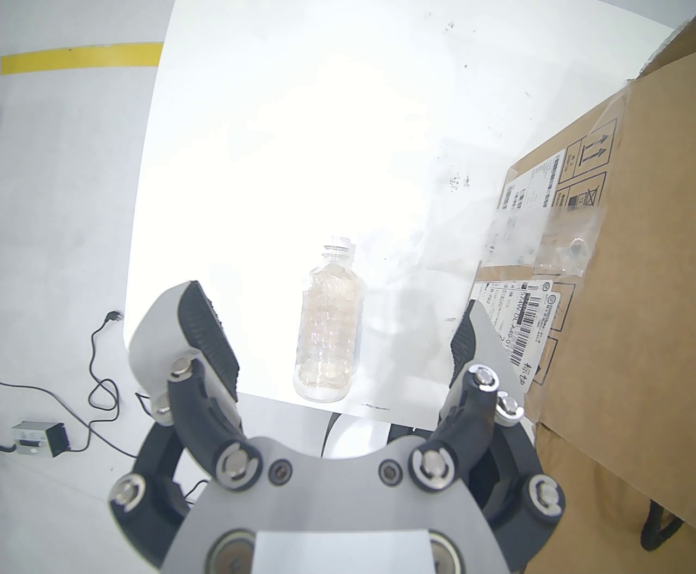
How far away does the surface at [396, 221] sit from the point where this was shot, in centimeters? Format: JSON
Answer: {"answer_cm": 32}
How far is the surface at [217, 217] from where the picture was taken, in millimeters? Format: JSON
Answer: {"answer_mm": 331}
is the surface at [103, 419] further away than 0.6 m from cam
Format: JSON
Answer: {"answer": true}
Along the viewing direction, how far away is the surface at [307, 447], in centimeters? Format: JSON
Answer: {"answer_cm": 93}
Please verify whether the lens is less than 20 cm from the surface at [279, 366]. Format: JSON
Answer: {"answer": false}
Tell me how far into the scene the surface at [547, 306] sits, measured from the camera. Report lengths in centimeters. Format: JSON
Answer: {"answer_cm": 19}
